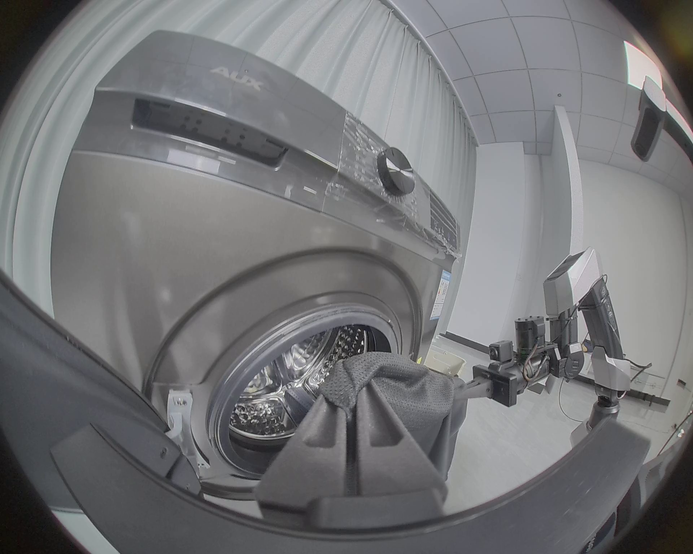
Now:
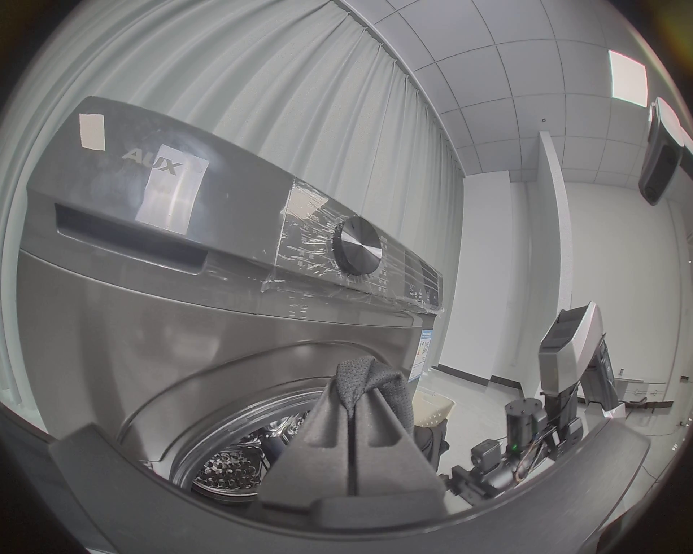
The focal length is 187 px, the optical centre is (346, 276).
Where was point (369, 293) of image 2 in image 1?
[404, 215]
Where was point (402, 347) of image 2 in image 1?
[426, 283]
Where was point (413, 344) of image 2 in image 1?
[434, 284]
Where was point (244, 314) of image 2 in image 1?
[310, 210]
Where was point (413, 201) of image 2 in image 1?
[426, 165]
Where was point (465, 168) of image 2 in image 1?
[478, 137]
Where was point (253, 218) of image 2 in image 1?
[321, 132]
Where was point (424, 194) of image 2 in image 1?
[437, 159]
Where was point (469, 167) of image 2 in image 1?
[483, 136]
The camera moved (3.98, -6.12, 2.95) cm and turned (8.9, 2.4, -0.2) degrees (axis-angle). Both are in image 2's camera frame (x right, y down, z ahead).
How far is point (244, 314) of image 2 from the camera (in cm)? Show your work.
In image 1: (310, 210)
Lens distortion: too large to triangulate
Depth ≈ 13.0 cm
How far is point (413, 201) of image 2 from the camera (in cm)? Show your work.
In image 1: (426, 165)
Lens distortion: too large to triangulate
Depth ≈ 136.3 cm
